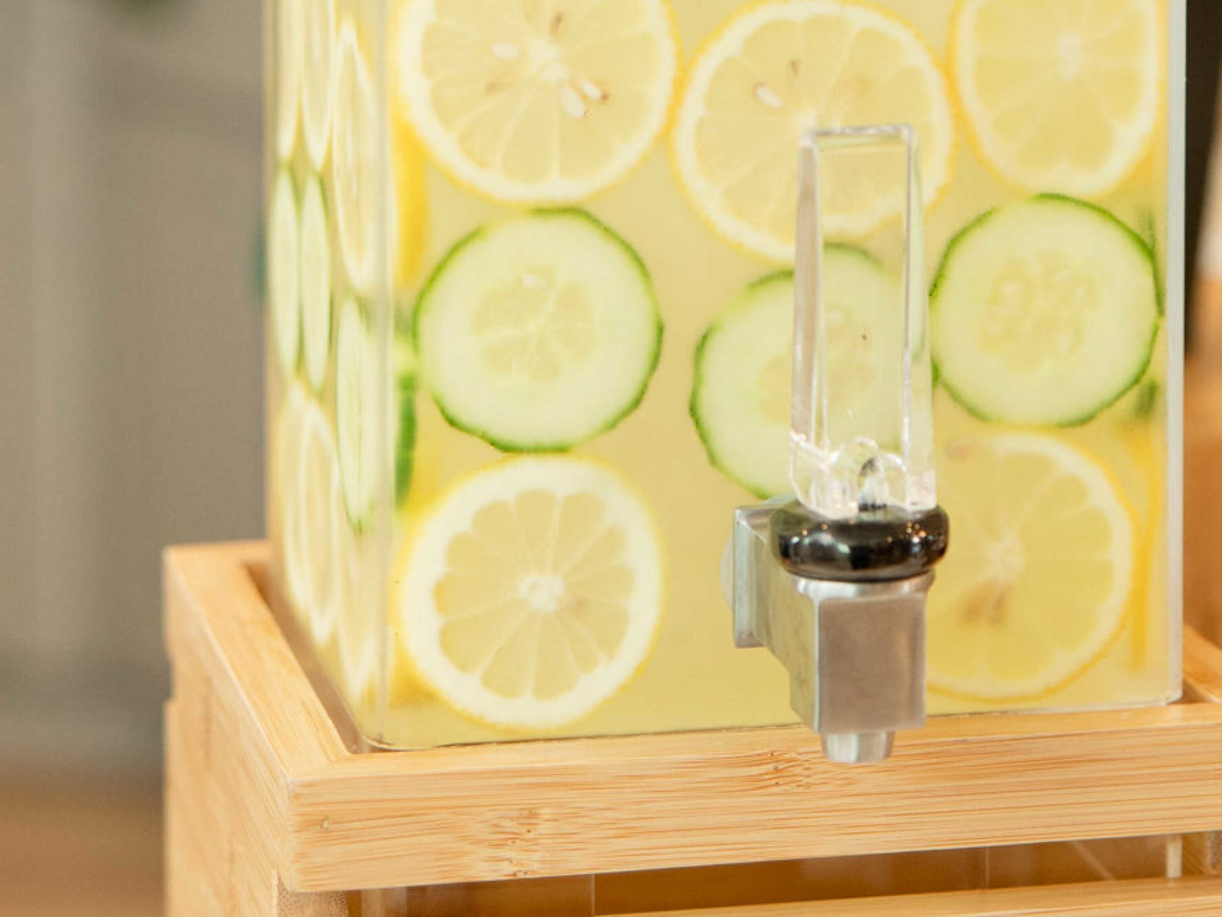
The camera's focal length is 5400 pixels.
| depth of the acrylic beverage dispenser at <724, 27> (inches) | 41 |
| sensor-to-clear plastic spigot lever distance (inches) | 40 |
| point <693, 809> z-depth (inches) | 41 |
